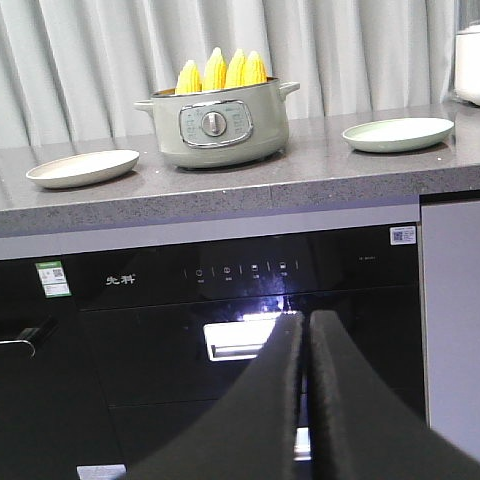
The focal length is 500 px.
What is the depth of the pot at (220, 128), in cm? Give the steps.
Physical span ~ 12.3 cm
Edge pixels: (216, 90), (224, 164)
Span in pixels = sqrt((224 - 216)**2 + (164 - 90)**2) = 74 px
Distance = focal length * physical span / span in pixels = 500 * 12.3 / 74 = 83.1 cm
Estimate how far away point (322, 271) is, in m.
0.819
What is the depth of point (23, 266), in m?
0.841
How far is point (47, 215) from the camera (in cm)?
79.3
